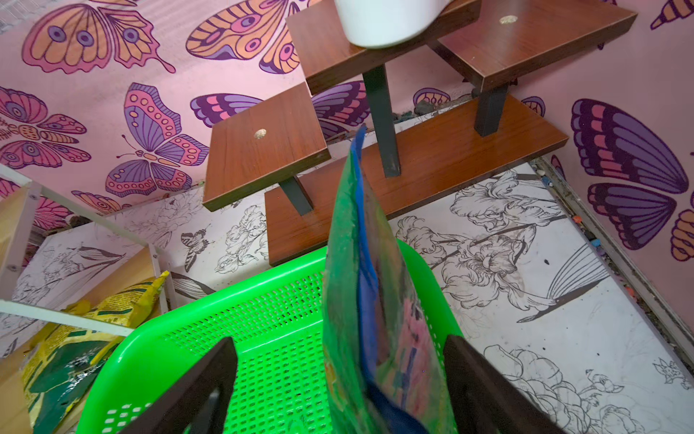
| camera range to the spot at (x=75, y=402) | 32 cm |
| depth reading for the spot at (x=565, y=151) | 36 cm |
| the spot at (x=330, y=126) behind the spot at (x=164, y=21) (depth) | 16 cm |
